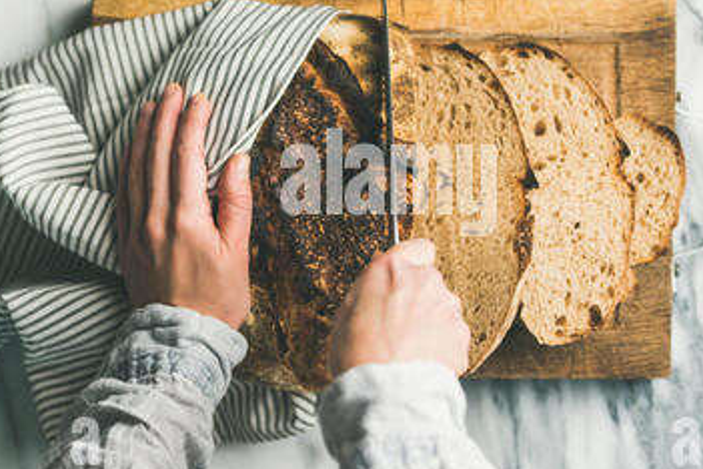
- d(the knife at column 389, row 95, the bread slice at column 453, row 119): 0.069 m
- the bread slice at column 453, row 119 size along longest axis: 0.230 m
